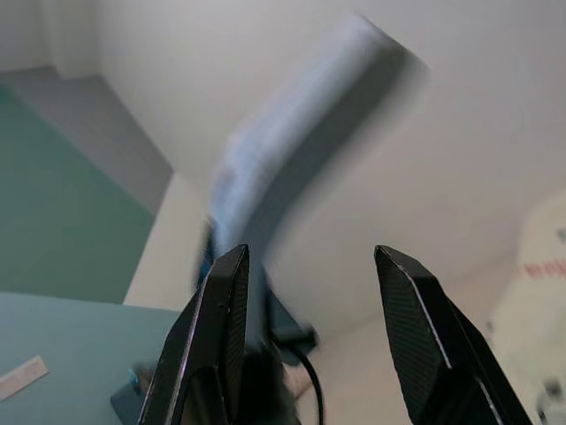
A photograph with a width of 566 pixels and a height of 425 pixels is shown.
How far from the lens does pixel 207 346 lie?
68 mm

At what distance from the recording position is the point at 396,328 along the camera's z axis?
9.2cm

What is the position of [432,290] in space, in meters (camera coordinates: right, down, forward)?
(0.034, 0.019, 0.082)

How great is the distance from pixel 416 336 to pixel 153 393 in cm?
5.5

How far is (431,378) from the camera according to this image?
70mm

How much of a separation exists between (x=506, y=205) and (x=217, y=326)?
90.1 centimetres

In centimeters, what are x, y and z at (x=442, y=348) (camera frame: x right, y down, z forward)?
(3.1, 2.7, 6.8)

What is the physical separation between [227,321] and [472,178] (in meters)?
0.866

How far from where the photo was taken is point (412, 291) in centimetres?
8.1

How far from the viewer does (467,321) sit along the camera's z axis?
0.075 m

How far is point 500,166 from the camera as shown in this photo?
795 millimetres

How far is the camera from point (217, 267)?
0.299 ft

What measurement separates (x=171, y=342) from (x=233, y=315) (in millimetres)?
14

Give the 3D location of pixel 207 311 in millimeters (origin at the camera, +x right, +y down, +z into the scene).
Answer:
(-16, 22, 76)

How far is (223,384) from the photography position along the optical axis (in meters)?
0.068

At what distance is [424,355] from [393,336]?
2.3 cm

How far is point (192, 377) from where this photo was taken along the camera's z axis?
0.063 meters
